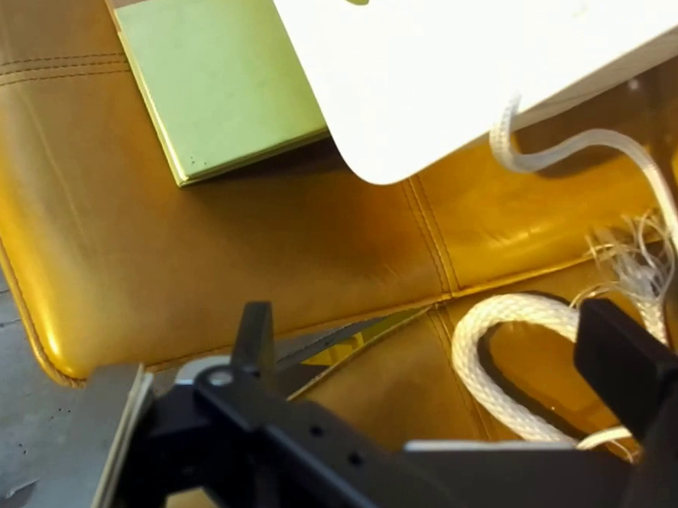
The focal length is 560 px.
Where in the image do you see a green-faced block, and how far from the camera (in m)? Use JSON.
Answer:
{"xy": [224, 86], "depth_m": 0.319}

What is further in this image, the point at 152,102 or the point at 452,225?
the point at 452,225

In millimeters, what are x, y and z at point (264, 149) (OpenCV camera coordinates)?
(-43, -60, 319)

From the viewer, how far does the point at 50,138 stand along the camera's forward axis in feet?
1.002

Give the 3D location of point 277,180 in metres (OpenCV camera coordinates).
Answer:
(-0.040, -0.047, 0.361)

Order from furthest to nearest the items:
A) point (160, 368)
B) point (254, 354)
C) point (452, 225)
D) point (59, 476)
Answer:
point (452, 225)
point (160, 368)
point (254, 354)
point (59, 476)

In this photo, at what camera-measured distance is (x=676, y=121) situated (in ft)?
0.987

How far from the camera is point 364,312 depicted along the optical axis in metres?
0.363

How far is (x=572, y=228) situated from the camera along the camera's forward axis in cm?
35.1

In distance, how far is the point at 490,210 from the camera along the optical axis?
1.247 ft

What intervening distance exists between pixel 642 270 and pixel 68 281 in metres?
0.316

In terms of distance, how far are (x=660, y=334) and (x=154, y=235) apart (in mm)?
294

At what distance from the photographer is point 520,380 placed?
392 mm

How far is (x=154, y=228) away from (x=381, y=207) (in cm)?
15.3

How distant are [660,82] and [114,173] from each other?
0.300 m

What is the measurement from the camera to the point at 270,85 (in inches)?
12.75

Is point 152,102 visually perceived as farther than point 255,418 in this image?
Yes

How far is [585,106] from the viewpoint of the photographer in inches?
13.02
